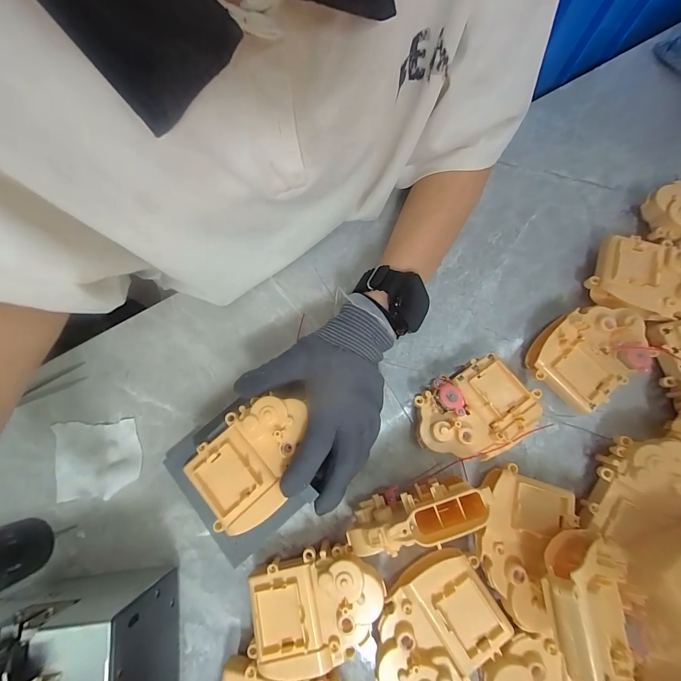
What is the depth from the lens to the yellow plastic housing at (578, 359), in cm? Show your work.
Edge pixels: (633, 311), (562, 400)
Actual span across the line of sight ≈ 10.1 cm
Span in the image = √((633 - 562)² + (400 - 311)²) = 114 px
Focal length ≈ 330 px
Distance from the camera = focal length × actual span / span in the image = 330 × 10.1 / 114 = 29.2 cm
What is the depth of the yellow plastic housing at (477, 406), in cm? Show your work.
Edge pixels: (414, 406), (542, 406)
Actual span across the line of sight ≈ 10.9 cm
Span in the image = 542 - 414 = 128 px
Distance from the camera = focal length × actual span / span in the image = 330 × 10.9 / 128 = 28.1 cm
